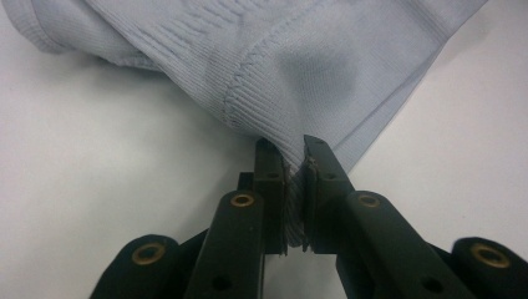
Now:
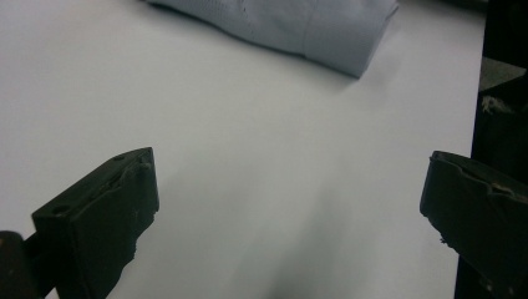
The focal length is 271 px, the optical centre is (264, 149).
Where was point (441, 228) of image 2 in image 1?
on the gripper
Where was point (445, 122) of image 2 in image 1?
out of view
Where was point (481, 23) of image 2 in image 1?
out of view
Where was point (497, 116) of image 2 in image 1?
out of view
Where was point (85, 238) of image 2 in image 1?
on the gripper
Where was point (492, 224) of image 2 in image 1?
on the gripper
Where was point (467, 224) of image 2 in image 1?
on the gripper
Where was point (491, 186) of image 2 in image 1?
on the gripper
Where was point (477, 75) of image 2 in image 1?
out of view
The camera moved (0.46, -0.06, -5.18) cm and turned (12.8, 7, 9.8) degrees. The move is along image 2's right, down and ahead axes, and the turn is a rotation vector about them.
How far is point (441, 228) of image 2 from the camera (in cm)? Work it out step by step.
In image 1: it moves with the camera, so can't triangulate
Estimated depth ≈ 8.2 cm
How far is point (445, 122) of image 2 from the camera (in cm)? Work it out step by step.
In image 1: out of view, so can't triangulate
Estimated depth ≈ 21.8 cm
